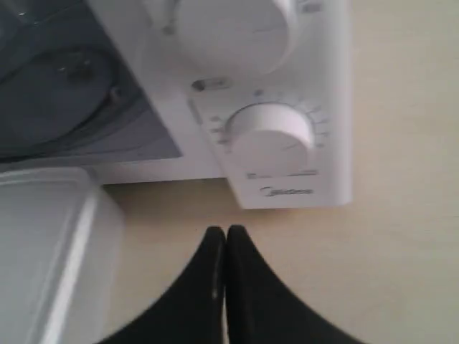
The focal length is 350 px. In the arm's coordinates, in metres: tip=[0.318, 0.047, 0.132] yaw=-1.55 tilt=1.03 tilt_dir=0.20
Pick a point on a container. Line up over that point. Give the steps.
Container: pixel (44, 244)
Going straight down, the gripper lands at: (284, 337)
Offset right in the image ≈ -0.165 m
Offset up in the image ≈ 0.060 m
Image right, in the arm's axes = (cos(yaw), sin(yaw)) = (cos(-1.55), sin(-1.55)) = (0.021, -1.000)
Image up, in the arm's axes = (-sin(yaw), cos(yaw)) = (1.000, 0.021)
Move = offset right * image right + offset up * image up = -0.165 * (0.021, -1.000) + 0.060 * (1.000, 0.021) = (0.057, 0.166) m
Target = tip + move = (0.318, 0.047) + (0.057, 0.166) = (0.375, 0.213) m
Distance to move = sqrt(0.057^2 + 0.166^2) = 0.176 m
Already lined up (within 0.02 m)? 0.176 >= 0.02, so no
